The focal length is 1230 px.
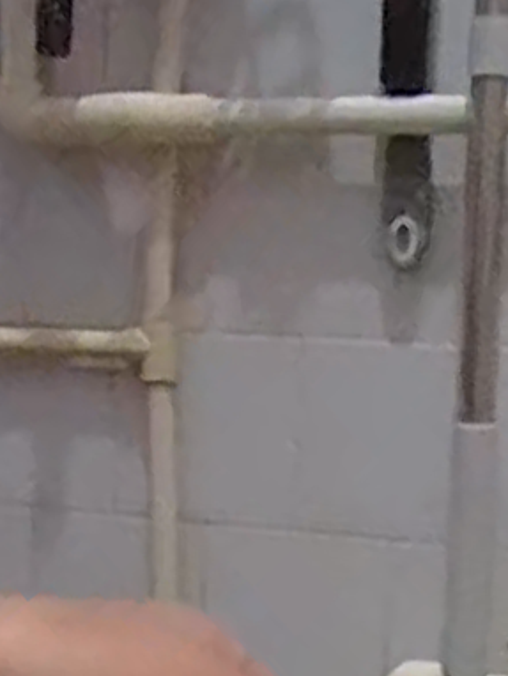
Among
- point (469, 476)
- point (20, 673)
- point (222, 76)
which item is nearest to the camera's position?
point (20, 673)

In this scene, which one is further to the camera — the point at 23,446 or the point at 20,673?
the point at 23,446

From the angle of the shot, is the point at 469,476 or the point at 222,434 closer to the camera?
the point at 469,476

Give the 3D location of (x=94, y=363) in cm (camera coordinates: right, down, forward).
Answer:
(-12.4, 2.1, 96.5)

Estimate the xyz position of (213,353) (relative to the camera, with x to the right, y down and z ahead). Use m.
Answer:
(-0.031, 0.012, 0.951)

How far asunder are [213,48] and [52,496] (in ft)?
1.243

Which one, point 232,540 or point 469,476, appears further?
point 232,540

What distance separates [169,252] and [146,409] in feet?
0.417

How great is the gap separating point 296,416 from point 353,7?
0.299 metres

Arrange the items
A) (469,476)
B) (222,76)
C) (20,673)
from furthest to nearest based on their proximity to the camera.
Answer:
(222,76)
(469,476)
(20,673)

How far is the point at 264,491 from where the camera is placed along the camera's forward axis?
3.181 ft

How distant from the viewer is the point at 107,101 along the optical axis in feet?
2.971

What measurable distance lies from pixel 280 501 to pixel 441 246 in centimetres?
24.4

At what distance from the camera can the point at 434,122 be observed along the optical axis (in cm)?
84.9

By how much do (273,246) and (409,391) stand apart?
0.148 metres

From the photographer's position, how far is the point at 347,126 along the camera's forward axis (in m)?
0.873

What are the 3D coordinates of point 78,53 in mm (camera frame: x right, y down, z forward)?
(-127, -205, 920)

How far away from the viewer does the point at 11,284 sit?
3.608 feet

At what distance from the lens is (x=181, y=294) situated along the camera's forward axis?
37.29 inches

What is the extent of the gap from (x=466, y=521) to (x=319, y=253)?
0.747 feet

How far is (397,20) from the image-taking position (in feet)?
2.888

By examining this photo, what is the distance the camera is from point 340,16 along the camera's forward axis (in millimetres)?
880

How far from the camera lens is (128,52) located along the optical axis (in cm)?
93.9
